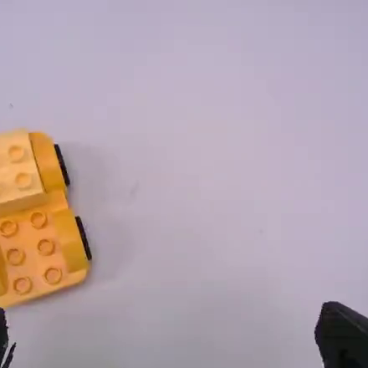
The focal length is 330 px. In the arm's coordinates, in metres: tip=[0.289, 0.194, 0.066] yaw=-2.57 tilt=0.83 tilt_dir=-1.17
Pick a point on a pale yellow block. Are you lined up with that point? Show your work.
Pale yellow block: pixel (1, 171)
Where the gripper would land if it went straight down: (133, 325)
Gap right in the image ≈ -0.074 m
Gap up in the image ≈ 0.075 m
Image right, in the arm's axes = (cos(yaw), sin(yaw)) = (cos(-2.57), sin(-2.57)) = (-0.841, -0.541)
Image up, in the arm's axes = (-sin(yaw), cos(yaw)) = (0.541, -0.841)
Move = gap right × image right + gap up × image up = -0.074 × (-0.841, -0.541) + 0.075 × (0.541, -0.841) = (0.103, -0.023) m
Target = tip + move = (0.289, 0.194) + (0.103, -0.023) = (0.392, 0.171) m
Length of the move = √(0.103² + (-0.023)²) = 0.106 m
Lined up (within 0.02 m)? 0.106 ≥ 0.02, so no
